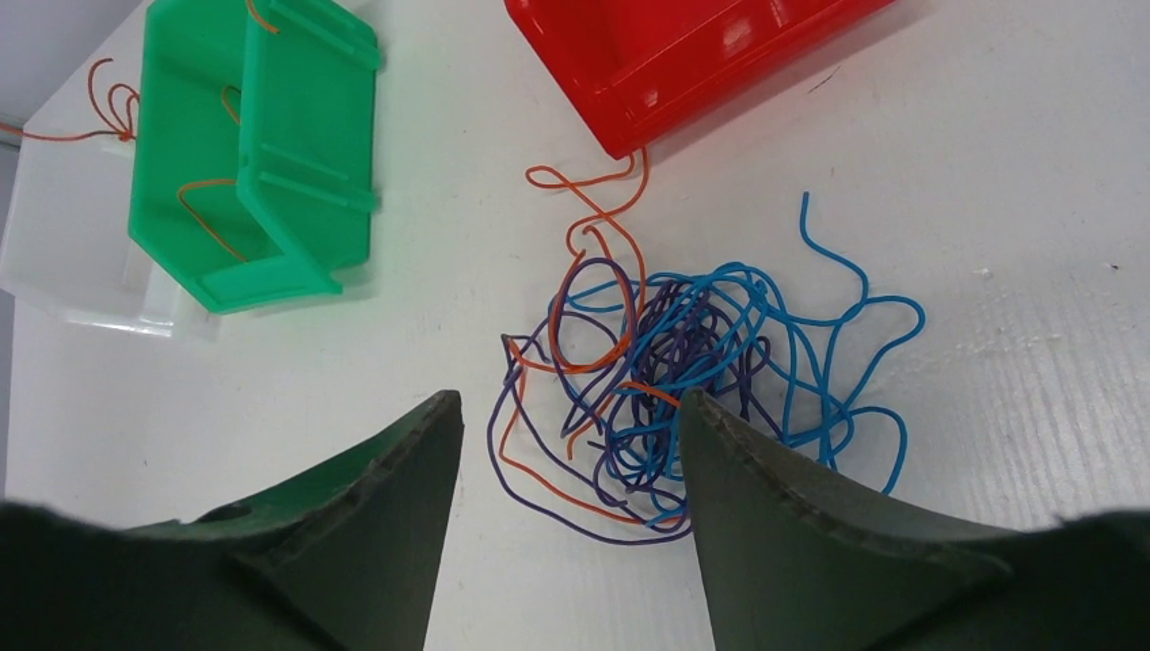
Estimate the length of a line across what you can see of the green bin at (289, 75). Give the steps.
Real size ≈ 13.4 cm
Edge pixels: (137, 151), (372, 160)
Apparent size = sqrt((372 - 137)^2 + (160 - 151)^2) = 235 px
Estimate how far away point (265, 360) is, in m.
0.39
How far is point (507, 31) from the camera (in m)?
0.31
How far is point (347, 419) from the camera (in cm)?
33.8
